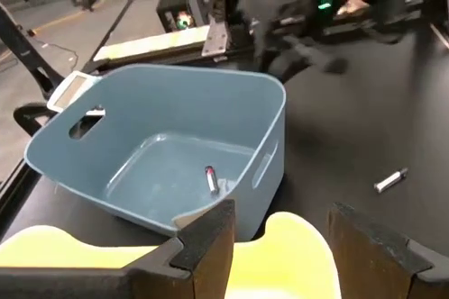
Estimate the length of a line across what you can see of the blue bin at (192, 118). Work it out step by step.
Physical size: about 29.2 cm
Edges: (33, 138), (283, 159)
Size in pixels = sqrt((283 - 33)^2 + (159 - 138)^2) = 251 px
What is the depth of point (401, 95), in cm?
43.1
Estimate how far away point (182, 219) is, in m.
0.234
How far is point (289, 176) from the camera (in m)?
0.376
